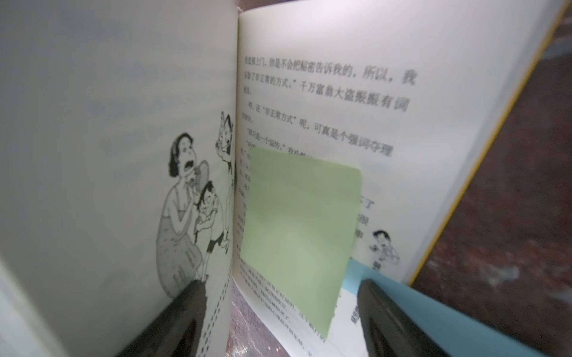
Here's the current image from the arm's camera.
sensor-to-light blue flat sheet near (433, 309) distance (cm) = 8
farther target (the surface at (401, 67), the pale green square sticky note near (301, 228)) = pale green square sticky note near (301, 228)
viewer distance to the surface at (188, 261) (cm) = 9
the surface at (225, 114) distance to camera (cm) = 11
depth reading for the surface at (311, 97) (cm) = 9
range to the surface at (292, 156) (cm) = 11
